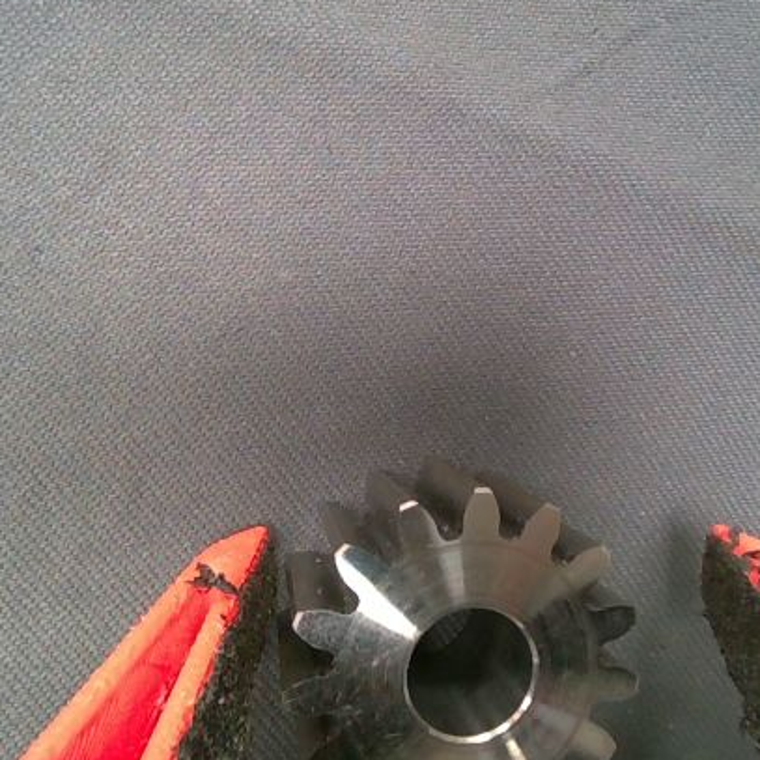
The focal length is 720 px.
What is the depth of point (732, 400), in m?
0.117
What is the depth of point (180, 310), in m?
0.099
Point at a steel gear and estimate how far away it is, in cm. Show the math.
Position in the image: (449, 665)
Opposite edges: (282, 642), (607, 642)
Size in the image = 607 − 282 = 325 px
Actual size ≈ 3.9 cm
Distance = focal length × actual size / size in the image = 720 × 3.9 / 325 = 8.6 cm
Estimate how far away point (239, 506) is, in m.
0.102
